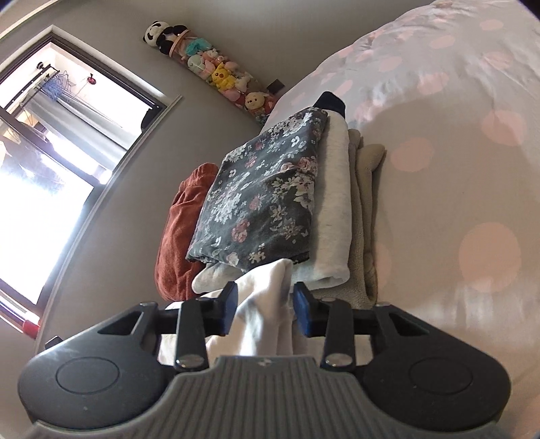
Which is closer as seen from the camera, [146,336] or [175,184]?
[146,336]

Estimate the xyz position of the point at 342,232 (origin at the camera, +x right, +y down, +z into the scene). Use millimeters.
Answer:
(79, 5, 254)

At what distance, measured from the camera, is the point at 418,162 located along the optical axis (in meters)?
0.29

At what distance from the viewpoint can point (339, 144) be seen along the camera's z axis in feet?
1.08

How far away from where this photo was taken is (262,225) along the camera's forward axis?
26.1 centimetres

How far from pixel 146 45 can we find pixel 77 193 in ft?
4.14

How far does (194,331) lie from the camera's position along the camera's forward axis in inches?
2.79

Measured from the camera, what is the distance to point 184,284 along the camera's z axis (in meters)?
0.44

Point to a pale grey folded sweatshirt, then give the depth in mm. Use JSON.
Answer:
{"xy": [333, 209], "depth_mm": 264}

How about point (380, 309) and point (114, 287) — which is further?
point (114, 287)

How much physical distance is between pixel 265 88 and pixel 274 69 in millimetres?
192

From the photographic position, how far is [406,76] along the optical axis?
1.299 ft

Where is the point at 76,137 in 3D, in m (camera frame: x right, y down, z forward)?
(-2.039, -0.976, 2.033)

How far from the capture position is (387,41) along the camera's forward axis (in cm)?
53.0

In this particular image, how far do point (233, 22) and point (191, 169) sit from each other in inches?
44.10

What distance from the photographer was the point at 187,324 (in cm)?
7.4

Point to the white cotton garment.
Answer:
[266,304]

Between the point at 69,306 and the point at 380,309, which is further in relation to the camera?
the point at 69,306

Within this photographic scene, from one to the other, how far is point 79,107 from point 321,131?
3.04m
